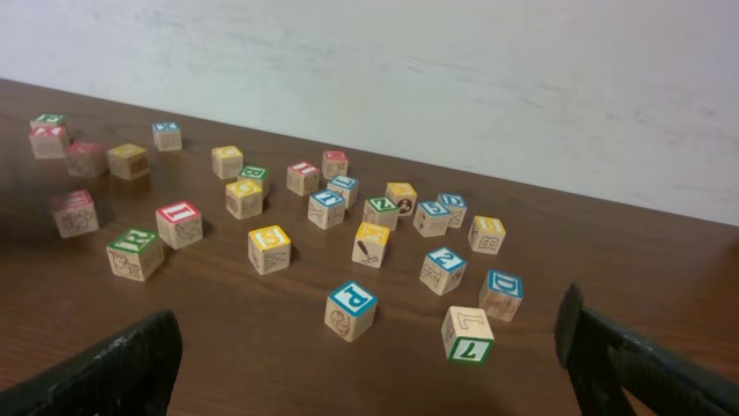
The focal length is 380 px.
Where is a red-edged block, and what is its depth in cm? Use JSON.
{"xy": [178, 215], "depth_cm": 35.0}
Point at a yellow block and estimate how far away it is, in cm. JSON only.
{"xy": [373, 232], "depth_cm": 37.6}
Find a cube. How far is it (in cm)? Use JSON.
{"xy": [270, 246], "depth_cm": 33.4}
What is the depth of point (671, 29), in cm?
49.0
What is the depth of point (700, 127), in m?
0.545
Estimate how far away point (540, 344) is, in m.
0.328
